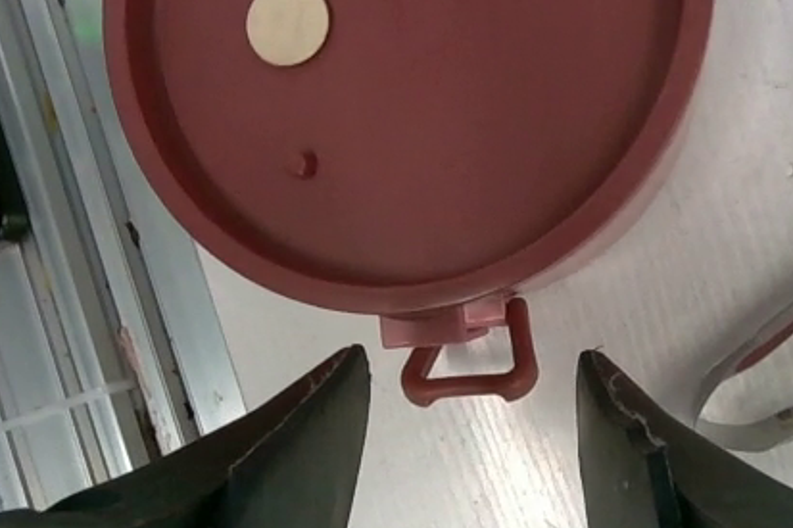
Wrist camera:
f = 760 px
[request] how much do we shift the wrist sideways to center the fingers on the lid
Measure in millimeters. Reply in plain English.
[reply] Probably 16 millimeters left.
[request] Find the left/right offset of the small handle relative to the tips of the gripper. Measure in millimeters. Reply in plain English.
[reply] Roughly 10 millimeters right for the small handle.
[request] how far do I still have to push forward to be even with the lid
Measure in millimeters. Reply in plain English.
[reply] 75 millimeters or so.
